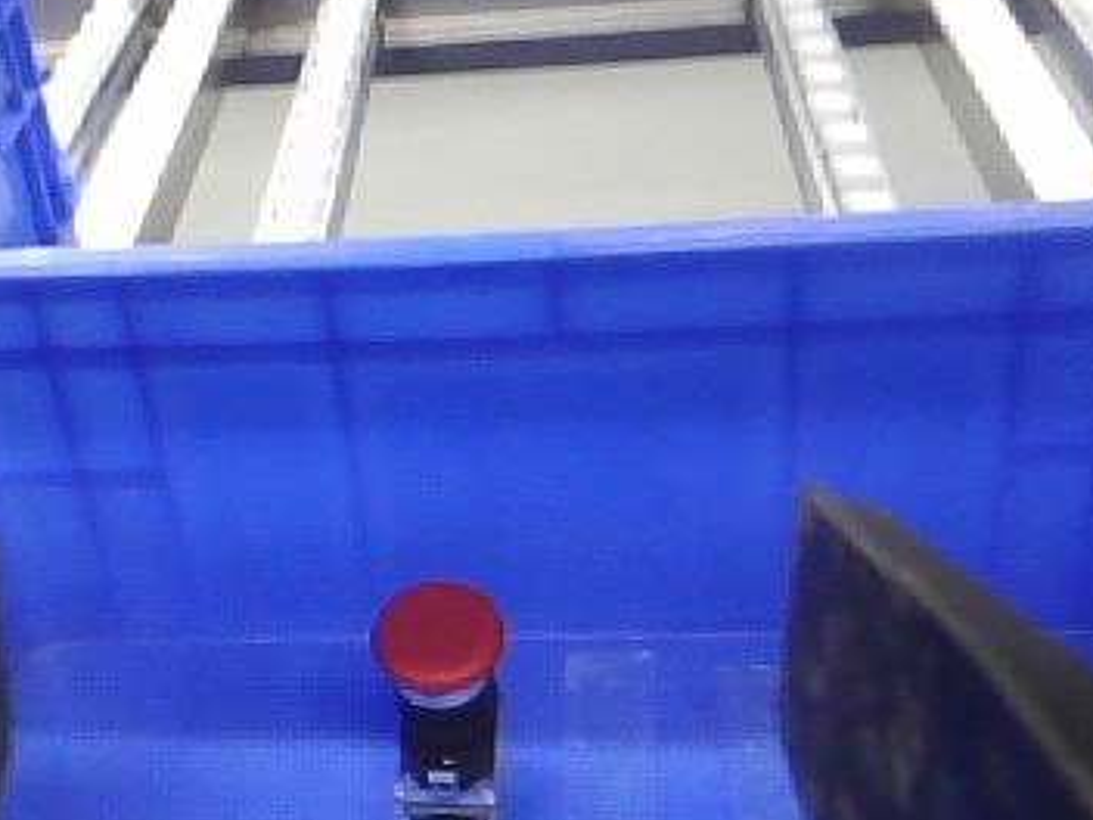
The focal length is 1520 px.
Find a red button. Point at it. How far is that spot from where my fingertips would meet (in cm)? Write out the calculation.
Where the fingertips would meet: pixel (390, 629), depth ≈ 11.7 cm
Red button: pixel (442, 635), depth ≈ 42.7 cm
Forward = object depth - fingertip depth = 42.7 - 11.7 = 31.0 cm
Right of the fingertips ≈ 1.6 cm
Down from the fingertips ≈ 8.6 cm
Distance = √(forward² + right² + down²) = √(31.0² + 1.6² + 8.6²) = 32.2 cm
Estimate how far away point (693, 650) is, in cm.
50.0
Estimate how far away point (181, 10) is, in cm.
97.2
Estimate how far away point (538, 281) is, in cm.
44.1
